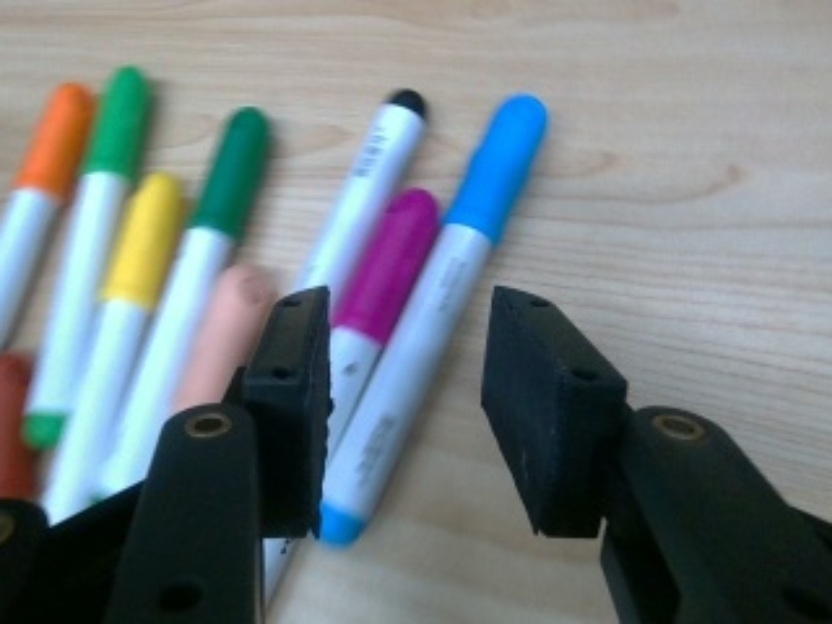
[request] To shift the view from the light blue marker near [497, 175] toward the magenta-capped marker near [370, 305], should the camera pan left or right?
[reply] left
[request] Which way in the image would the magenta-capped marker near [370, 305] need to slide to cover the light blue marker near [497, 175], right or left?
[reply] right
